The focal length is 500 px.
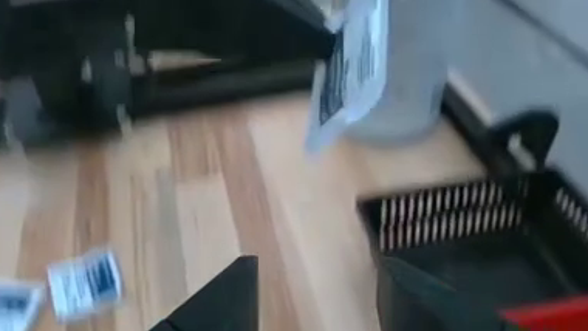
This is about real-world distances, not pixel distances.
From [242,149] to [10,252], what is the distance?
0.715ft

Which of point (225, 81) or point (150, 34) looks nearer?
point (150, 34)

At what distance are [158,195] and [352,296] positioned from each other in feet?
0.63

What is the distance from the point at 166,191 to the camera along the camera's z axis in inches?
17.32

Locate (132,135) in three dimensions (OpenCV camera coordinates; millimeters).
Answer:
(-162, -30, 500)

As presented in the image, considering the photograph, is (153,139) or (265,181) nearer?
(265,181)

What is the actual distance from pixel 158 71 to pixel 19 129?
0.15 m

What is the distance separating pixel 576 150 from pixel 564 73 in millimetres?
486

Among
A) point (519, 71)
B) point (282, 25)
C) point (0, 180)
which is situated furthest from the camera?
point (519, 71)

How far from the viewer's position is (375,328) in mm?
336

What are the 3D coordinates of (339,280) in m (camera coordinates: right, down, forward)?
(0.033, 0.084, 0.366)

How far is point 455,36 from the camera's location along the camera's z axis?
43.0cm

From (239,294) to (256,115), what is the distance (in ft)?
1.45

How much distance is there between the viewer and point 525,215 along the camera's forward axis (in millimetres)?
391

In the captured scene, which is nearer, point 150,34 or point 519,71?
point 150,34

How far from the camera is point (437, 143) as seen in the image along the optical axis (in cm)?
47.8

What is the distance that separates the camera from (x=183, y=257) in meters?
0.39

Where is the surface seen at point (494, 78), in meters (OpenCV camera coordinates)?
(0.807, -0.351, 2.087)

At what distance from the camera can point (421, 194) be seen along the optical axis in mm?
360

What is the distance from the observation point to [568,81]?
6.730 ft

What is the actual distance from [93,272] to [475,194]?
0.956 feet

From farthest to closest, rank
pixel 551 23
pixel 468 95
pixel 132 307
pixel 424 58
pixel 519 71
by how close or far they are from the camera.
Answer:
pixel 551 23, pixel 519 71, pixel 468 95, pixel 424 58, pixel 132 307

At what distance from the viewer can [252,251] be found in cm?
38.9
